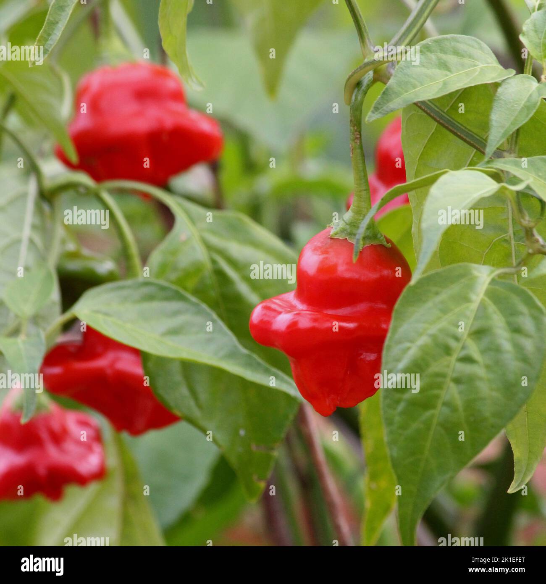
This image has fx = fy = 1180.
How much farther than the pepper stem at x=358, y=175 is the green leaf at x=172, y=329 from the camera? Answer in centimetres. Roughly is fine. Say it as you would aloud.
Five centimetres

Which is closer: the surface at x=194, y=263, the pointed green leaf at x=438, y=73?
The pointed green leaf at x=438, y=73

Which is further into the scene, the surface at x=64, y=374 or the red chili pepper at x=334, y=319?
The surface at x=64, y=374

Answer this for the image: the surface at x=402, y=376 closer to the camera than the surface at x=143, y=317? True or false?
True

